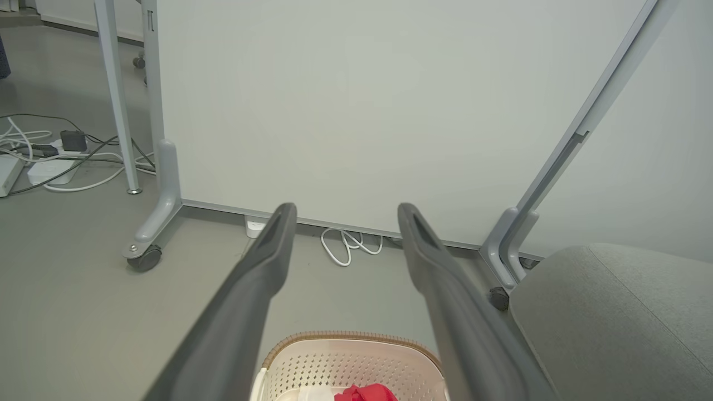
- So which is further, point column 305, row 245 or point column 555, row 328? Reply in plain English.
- That's point column 305, row 245.
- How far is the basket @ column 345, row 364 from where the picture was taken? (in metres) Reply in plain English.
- That's 0.468 meters.
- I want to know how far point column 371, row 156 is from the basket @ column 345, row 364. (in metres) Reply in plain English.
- About 0.451 meters.
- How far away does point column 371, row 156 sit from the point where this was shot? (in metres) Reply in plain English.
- Approximately 0.689 meters.
